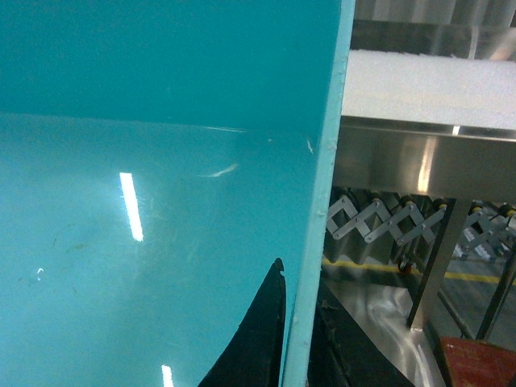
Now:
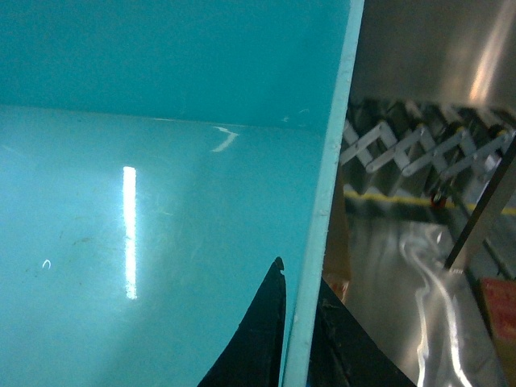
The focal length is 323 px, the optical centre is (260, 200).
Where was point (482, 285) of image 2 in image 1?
[442, 343]
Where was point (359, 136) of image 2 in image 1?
hidden
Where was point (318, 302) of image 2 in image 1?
on the gripper
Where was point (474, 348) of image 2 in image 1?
out of view
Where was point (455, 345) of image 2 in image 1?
out of view
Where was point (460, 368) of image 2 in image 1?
out of view
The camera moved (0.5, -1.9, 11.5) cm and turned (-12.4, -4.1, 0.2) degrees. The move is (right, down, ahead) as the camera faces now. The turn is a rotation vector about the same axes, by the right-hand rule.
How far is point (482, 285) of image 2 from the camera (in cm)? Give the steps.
In image 1: (442, 343)
Lens distortion: small
Corrected for the turn = (442, 343) rotated by (12.4, 4.1, -0.2) degrees = (460, 269)
Shift in x = 460 - 482 = -22 px
Pixels from centre = 460 - 260 = 200 px
Depth = (focal length · move right - pixels from centre · move ahead) / shift = (323 · 0.5 - 200 · 11.5) / (-22) = (161.5 - 2300) / (-22) = -2138.5 / (-22) = 97.2 cm
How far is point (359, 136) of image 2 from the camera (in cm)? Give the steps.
In image 1: hidden, so can't triangulate
Depth ≈ 106.6 cm
